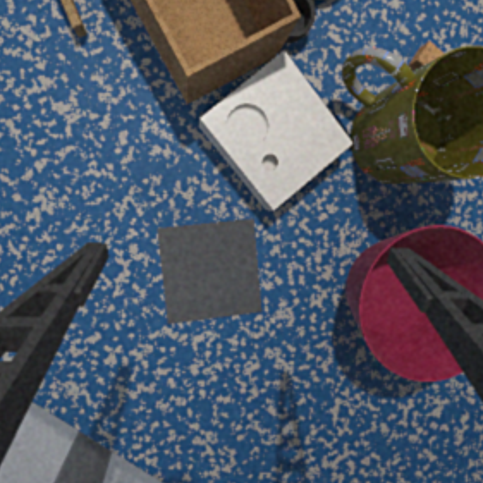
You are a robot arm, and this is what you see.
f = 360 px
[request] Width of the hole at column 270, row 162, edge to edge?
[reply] 0.5 inches
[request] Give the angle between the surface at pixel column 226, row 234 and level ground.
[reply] 0°
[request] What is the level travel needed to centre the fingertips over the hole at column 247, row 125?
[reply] 3.0 inches
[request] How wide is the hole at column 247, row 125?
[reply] 1.2 inches
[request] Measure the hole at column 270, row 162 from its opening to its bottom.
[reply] 0.3 inches
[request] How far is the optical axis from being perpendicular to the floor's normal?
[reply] 79°
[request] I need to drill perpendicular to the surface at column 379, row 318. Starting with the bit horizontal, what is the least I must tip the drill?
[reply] 90°
